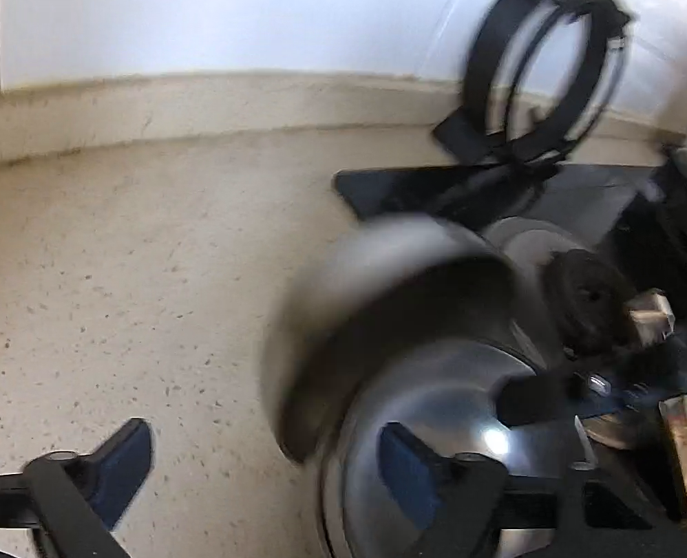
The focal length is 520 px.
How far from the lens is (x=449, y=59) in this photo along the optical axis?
427mm

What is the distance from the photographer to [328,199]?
0.339 m

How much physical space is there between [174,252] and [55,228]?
0.221 ft

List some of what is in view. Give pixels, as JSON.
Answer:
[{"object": "black wire stand", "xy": [537, 68]}, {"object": "steel bowl", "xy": [442, 390]}]

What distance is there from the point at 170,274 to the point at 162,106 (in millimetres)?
119

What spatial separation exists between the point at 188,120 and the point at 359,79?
5.64 inches

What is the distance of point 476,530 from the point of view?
0.244 ft

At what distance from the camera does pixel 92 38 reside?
0.807ft

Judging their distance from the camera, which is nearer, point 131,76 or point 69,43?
point 69,43

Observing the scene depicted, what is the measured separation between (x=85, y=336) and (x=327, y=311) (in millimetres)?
125

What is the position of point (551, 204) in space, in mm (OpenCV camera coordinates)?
(201, -72, 462)

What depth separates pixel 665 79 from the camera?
70.5 centimetres

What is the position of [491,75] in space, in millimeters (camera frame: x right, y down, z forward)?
(121, -160, 374)

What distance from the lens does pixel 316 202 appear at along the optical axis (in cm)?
33.3

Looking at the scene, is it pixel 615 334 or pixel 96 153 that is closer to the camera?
pixel 96 153

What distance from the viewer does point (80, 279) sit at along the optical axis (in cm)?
23.0

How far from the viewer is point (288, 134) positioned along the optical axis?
0.370 meters
